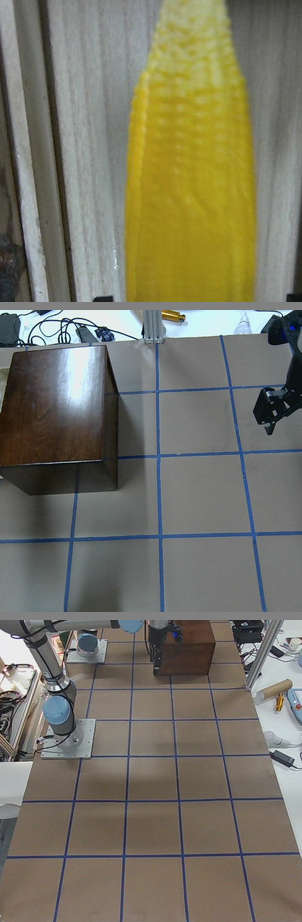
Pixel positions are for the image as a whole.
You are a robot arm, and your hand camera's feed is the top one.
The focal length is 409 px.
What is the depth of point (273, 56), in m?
0.17
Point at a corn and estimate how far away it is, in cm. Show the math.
Position in the image: (191, 218)
Edge pixels: (127, 169), (254, 169)
Span in the image = 254 - 127 = 127 px
True span ≈ 4.8 cm
Depth = focal length * true span / span in the image = 409 * 4.8 / 127 = 15.5 cm
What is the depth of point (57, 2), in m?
0.17
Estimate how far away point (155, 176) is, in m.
0.15
